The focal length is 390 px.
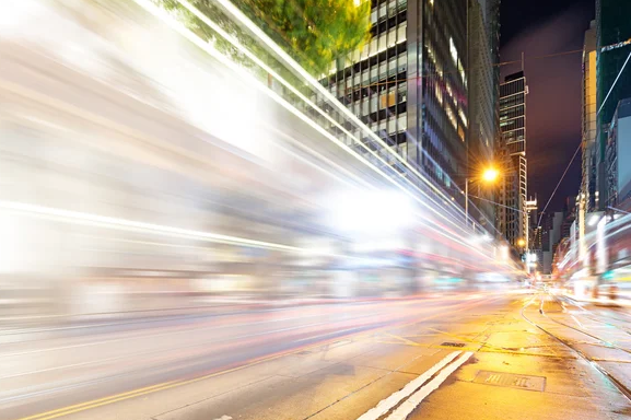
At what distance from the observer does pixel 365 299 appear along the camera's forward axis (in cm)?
1414

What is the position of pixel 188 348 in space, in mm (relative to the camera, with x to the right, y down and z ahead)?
(-2716, 2967, 8490)

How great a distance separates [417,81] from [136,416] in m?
50.0

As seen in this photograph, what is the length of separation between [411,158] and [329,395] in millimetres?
44075

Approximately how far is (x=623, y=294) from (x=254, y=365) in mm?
22360

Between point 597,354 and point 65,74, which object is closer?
point 65,74

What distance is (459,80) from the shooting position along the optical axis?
2809 inches

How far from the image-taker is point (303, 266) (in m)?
10.9

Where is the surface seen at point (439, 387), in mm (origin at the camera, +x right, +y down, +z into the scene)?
(1846, 2650, 5858)

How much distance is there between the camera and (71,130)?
260 inches

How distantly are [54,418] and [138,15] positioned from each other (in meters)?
6.74

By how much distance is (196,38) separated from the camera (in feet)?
26.1

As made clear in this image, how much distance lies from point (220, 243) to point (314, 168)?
4.78m

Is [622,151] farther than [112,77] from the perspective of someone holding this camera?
Yes

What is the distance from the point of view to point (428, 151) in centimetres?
5121

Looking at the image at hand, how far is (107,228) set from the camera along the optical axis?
6.95 meters

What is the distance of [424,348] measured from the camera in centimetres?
920

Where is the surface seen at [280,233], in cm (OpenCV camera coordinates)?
(-91, 61, 1027)

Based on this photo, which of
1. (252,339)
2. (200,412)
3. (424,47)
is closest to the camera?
(200,412)

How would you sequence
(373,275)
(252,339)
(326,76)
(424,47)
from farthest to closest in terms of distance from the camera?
(424,47), (373,275), (326,76), (252,339)

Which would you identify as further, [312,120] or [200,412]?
[312,120]

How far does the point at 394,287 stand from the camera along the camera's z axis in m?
16.6

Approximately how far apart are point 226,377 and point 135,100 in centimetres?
541
